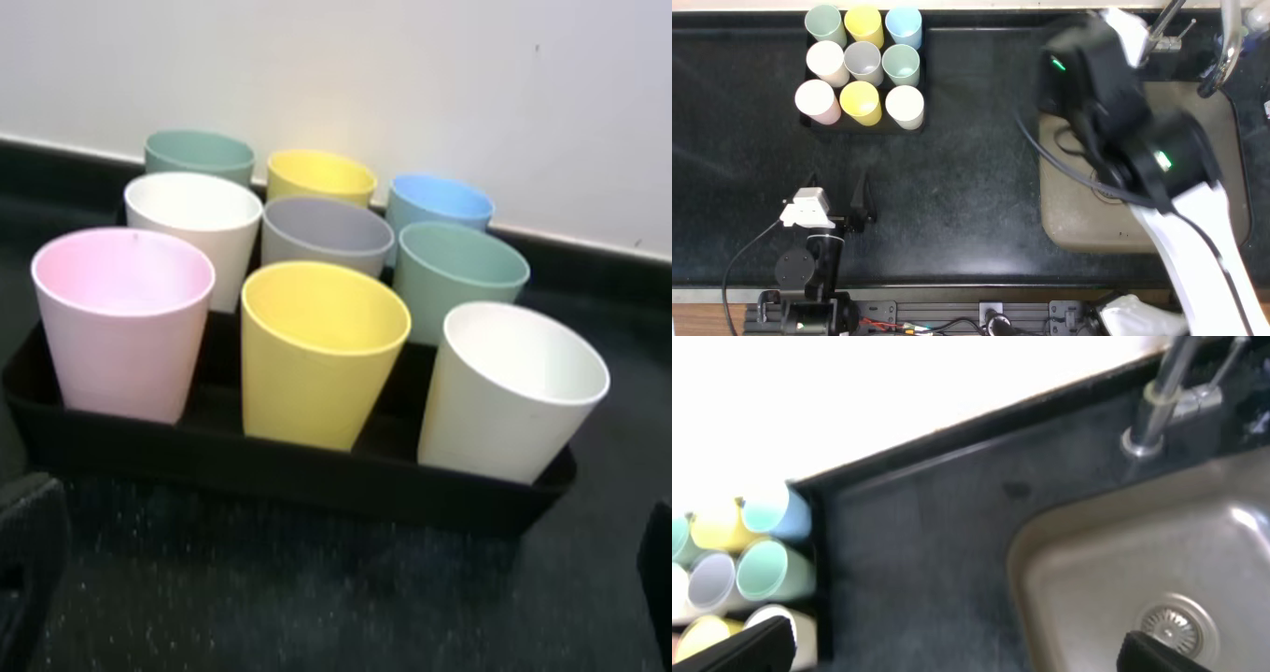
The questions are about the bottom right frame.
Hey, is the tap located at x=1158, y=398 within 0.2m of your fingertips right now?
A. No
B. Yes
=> A. No
